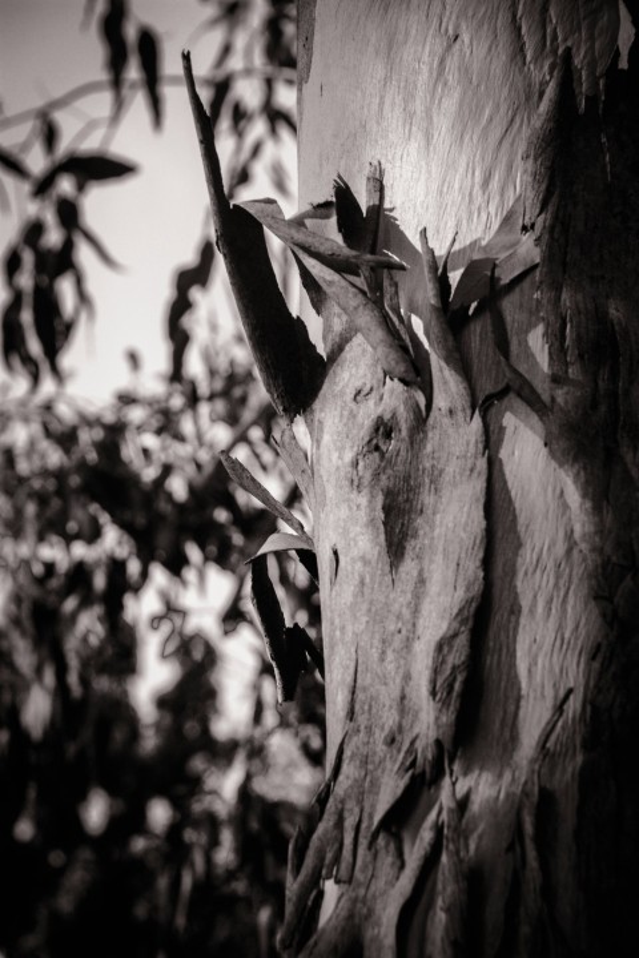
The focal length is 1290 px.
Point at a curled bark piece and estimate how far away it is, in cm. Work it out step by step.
Pixel: (442, 338)
Edges: (421, 230), (455, 409)
Size in pixels = √((455 - 421)² + (409 - 230)²) = 182 px
Real size ≈ 14.4 cm
Depth = focal length · real size / size in pixels = 1290 · 14.4 / 182 = 102.1 cm
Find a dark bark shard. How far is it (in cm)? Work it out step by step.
Pixel: (257, 286)
Edges: (183, 55), (302, 411)
Size in pixels = √((302 - 183)² + (411 - 55)²) = 375 px
Real size ≈ 32.3 cm
Depth = focal length · real size / size in pixels = 1290 · 32.3 / 375 = 111.1 cm
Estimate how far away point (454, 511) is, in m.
0.993
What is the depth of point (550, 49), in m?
1.072
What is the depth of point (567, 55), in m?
1.032
